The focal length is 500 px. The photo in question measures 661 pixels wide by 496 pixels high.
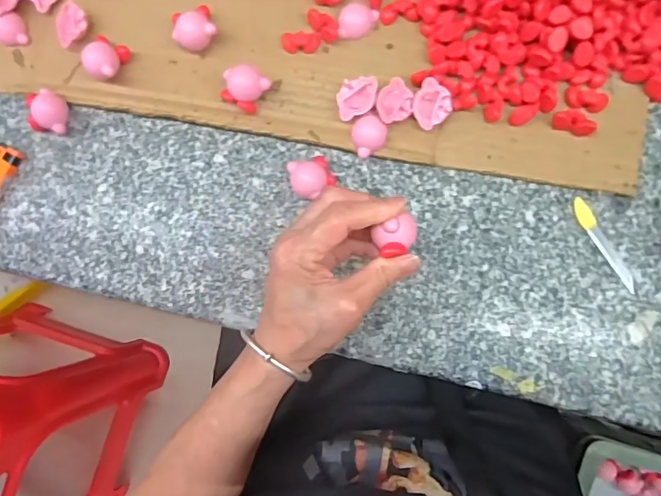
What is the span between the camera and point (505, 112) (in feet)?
1.35

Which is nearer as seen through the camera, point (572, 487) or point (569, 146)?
point (569, 146)

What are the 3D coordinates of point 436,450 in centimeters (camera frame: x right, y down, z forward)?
(8.7, 16.9, 41.6)

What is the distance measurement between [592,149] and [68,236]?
0.44 m

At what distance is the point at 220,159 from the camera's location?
424 mm

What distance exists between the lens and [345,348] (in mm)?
403

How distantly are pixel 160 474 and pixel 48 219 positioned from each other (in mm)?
243

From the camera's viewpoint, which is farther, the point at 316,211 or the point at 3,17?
the point at 3,17

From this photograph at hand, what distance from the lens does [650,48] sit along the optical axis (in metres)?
0.39

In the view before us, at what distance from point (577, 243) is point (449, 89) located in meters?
0.16

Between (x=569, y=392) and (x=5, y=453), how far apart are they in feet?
2.43

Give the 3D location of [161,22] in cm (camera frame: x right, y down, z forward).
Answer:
(-14.6, -19.2, 42.2)

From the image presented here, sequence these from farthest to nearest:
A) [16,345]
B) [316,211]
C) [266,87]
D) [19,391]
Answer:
[16,345], [19,391], [266,87], [316,211]

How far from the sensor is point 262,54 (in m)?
0.42

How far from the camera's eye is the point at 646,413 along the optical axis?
0.39 meters

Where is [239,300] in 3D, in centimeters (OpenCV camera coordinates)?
(-7.8, 4.4, 41.1)

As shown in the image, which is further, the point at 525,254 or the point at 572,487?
the point at 572,487

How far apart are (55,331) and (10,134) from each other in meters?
0.79

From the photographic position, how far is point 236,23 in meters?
0.42

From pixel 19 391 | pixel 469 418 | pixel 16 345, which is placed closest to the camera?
pixel 469 418

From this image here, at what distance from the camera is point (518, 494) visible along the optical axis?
40.2 cm

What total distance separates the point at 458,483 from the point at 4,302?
1.11 meters

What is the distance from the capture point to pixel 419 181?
0.42 m
